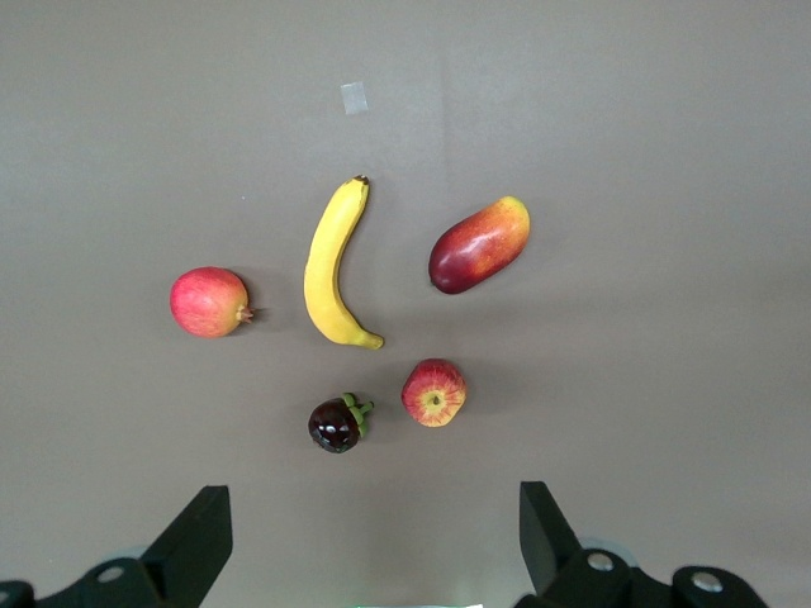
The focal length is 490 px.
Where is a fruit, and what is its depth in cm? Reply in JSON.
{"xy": [488, 240], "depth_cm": 48.9}
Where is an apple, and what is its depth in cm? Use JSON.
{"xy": [435, 389], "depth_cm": 52.2}
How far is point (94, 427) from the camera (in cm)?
62.6
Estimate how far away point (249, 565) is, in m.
0.660
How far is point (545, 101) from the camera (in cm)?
51.0
